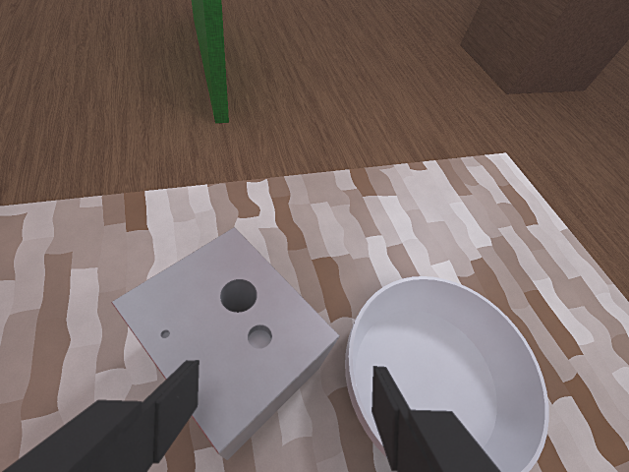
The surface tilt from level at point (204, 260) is 0°.
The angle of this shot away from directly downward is 36°.
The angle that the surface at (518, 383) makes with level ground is 73°.
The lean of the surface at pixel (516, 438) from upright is 18°.
